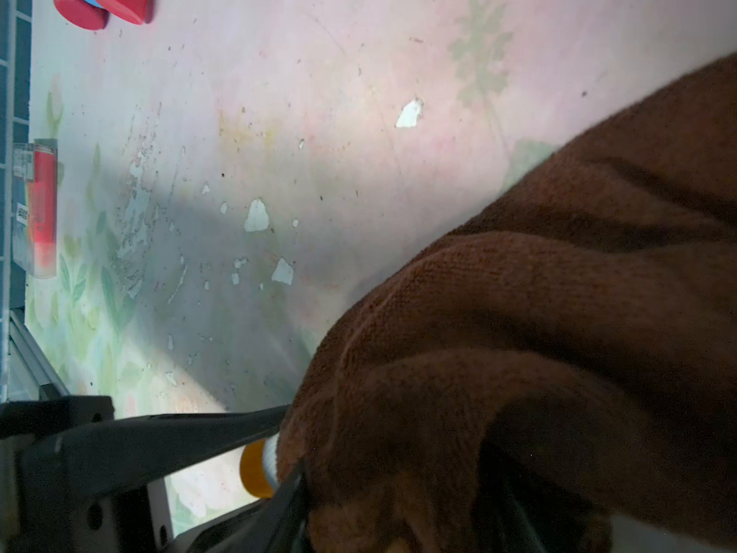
Tell me the distance between the camera and pixel x=334, y=103. (Unit: centimeters) Roughly is fine. Digits only.
Answer:
15
Let me know whether pixel x=82, y=452 is farther from the camera than 7 cm. True or false?
Answer:
true
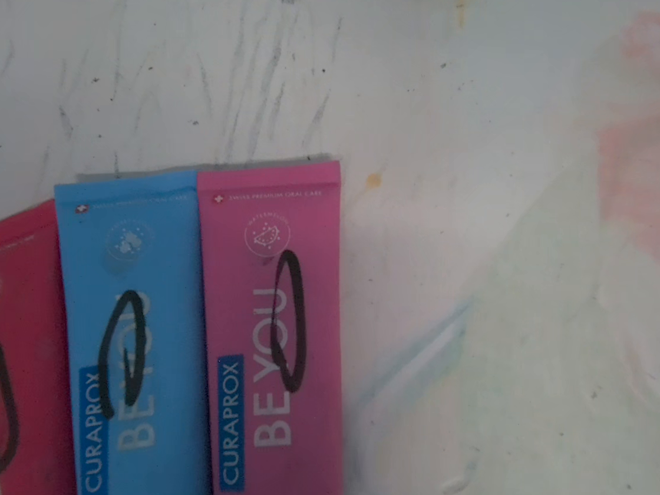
Tell me the distance between the camera and pixel x=87, y=137. (Unit: centimeters) Roughly is fine. Digits only.
Answer:
13
Let me know whether pixel x=26, y=89 is farther from the camera than 25 cm. True or false?
Answer:
false
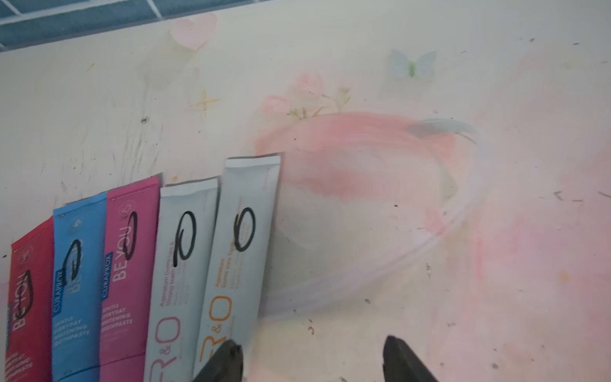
Tell me the distance between the camera and pixel x=140, y=257. (Unit: centimeters) Roughly is fine. Digits only.
Answer:
19
Let me know whether pixel x=125, y=189 is farther from the camera than 40 cm. True or false?
Answer:
false
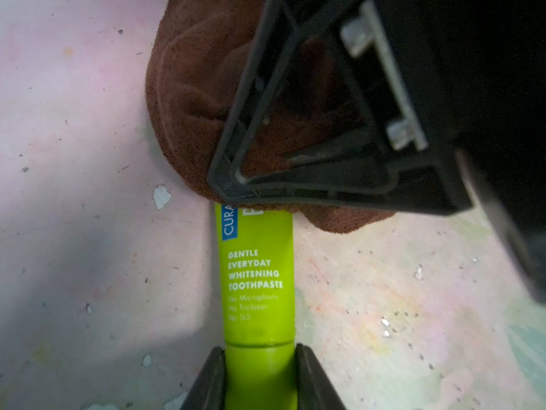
Tell me the distance between the camera and pixel x=375, y=328. (Unit: centimeters) Roughly is fine. Digits only.
Answer:
11
Let me know whether pixel x=201, y=219 is farther from the camera than 30 cm. True or false?
Answer:
false
